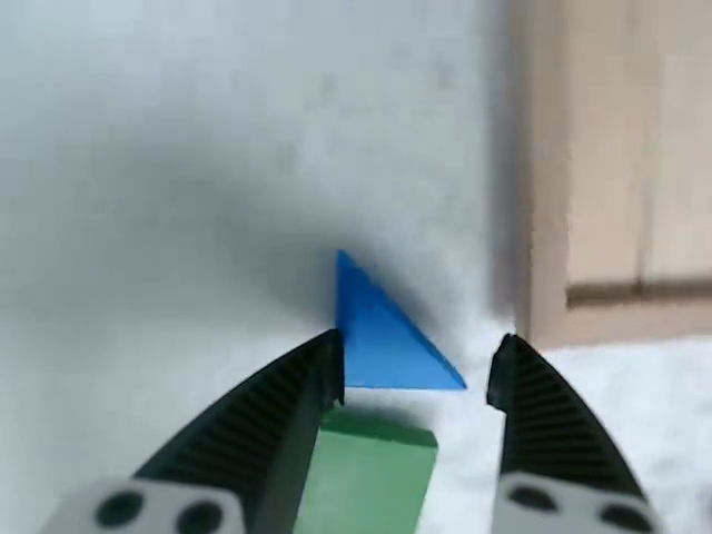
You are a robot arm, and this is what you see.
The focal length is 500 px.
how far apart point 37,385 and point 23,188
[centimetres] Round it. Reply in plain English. Taking depth into account, point 37,385 and point 23,188 are 5 cm apart.
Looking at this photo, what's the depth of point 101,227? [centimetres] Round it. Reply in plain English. Relative to the camera, point 101,227 sits at a depth of 11 cm.
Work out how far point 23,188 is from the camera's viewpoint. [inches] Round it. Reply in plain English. From the lens, point 23,188 is about 4 in away.
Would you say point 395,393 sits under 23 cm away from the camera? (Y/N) Y.
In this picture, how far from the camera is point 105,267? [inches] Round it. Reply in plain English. Seen from the camera, point 105,267 lies at a depth of 4 in.
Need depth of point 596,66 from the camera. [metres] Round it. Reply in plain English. The range from the camera to point 596,66 is 0.12 m.
